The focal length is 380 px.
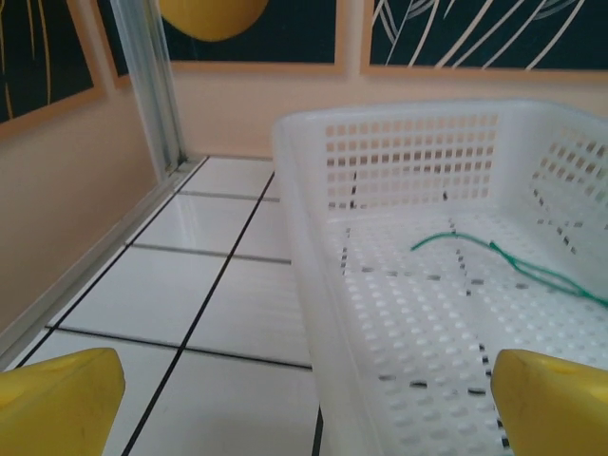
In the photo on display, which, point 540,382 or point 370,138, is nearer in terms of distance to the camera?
point 540,382

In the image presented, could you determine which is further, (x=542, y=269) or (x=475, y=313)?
(x=542, y=269)

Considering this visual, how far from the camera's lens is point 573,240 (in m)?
0.318

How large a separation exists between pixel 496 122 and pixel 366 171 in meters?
0.118

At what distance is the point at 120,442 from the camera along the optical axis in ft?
0.667

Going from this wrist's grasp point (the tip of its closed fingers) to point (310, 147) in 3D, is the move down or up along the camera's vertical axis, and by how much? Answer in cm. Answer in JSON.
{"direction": "up", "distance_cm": 10.5}

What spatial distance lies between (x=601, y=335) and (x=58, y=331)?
14.80 inches

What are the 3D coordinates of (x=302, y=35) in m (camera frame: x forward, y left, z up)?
(0.442, 0.000, 0.230)

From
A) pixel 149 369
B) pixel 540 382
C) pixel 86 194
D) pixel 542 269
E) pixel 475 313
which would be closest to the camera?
pixel 540 382

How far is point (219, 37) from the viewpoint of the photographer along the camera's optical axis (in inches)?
18.17

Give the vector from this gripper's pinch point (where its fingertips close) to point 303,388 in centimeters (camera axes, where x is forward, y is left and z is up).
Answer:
(13.4, 0.1, -6.2)

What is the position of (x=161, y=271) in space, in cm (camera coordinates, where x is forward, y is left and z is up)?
(31.9, 12.0, -3.5)

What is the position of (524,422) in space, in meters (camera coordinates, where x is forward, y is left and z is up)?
(0.082, -0.049, -0.043)

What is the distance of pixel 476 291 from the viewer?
28.6 cm

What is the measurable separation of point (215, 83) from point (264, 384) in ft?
1.316

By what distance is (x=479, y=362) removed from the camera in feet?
0.772

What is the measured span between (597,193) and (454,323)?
16.3cm

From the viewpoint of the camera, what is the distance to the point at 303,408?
0.216m

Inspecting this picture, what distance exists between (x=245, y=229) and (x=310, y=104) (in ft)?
0.686

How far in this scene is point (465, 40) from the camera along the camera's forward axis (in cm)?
41.3

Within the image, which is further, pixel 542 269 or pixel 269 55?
pixel 269 55

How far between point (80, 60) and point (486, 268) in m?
0.443

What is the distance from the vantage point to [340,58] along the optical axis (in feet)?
1.468

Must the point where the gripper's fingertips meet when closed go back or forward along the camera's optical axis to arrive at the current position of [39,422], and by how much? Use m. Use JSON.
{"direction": "back", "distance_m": 0.026}

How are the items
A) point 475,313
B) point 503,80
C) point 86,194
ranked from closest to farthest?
point 475,313
point 86,194
point 503,80

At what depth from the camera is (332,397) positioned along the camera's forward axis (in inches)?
4.70

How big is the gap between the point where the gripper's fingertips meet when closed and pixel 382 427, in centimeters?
13.6
